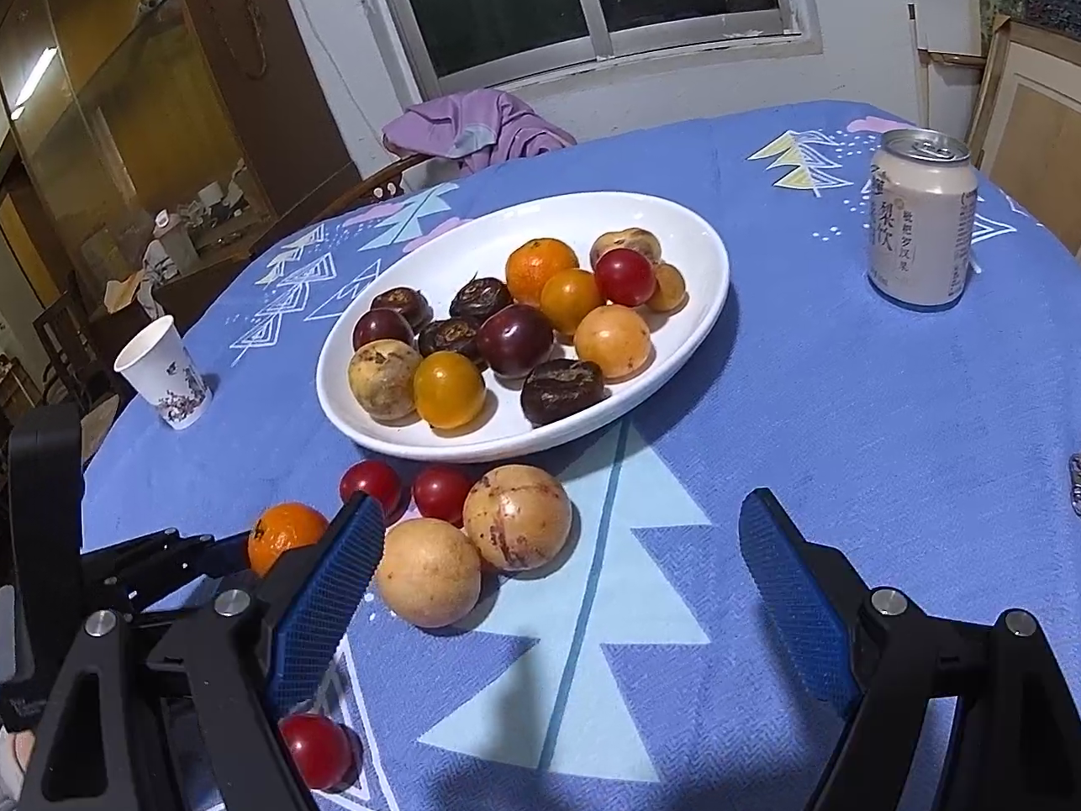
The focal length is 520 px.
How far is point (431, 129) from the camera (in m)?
1.09
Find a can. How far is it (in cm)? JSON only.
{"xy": [922, 177], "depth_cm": 20.2}
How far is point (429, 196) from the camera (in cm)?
58.5
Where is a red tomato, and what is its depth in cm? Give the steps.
Pixel: (624, 272)
Edge pixels: (595, 267), (655, 287)
Size in pixels = √((655 - 595)² + (287 - 267)²) = 63 px
Actual size ≈ 3.3 cm
Distance = focal length × actual size / size in pixels = 520 × 3.3 / 63 = 27.2 cm
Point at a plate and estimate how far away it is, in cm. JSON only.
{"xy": [469, 253], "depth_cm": 39.8}
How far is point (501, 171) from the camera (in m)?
0.57
